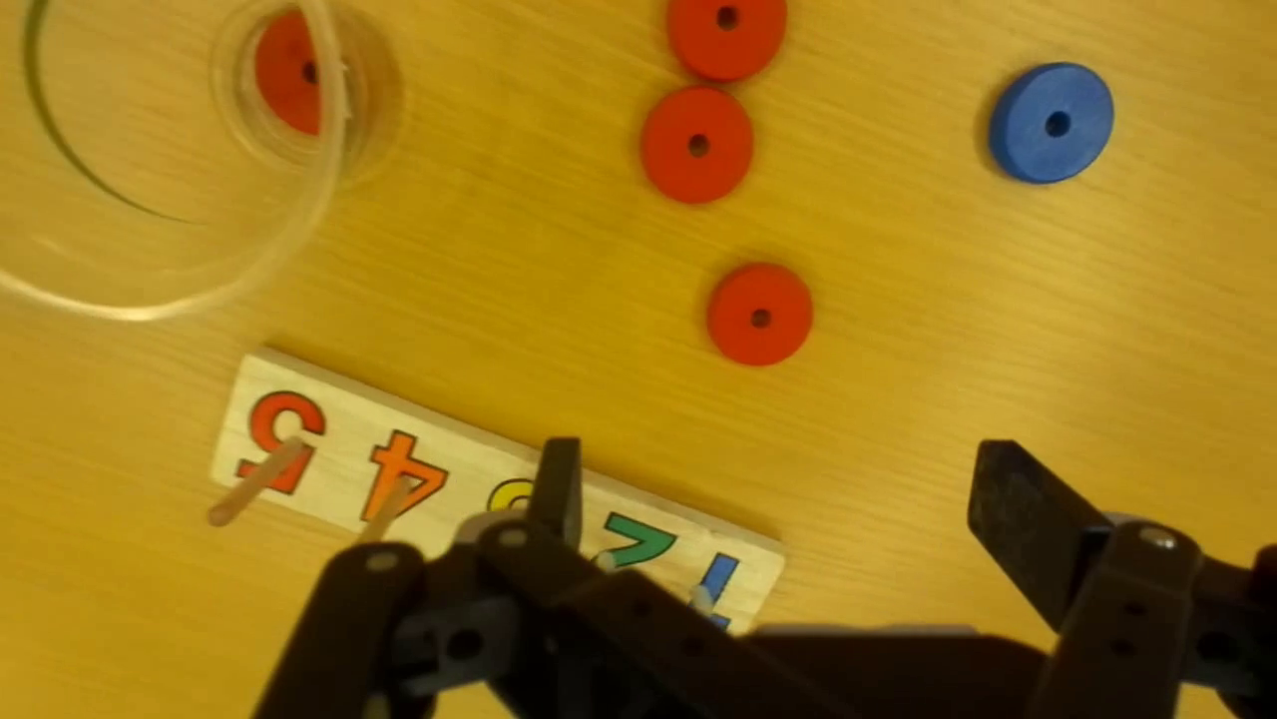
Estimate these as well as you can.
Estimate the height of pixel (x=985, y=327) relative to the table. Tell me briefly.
Pixel (x=985, y=327) is 0.0 cm above the table.
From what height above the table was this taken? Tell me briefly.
The camera is 25.7 cm above the table.
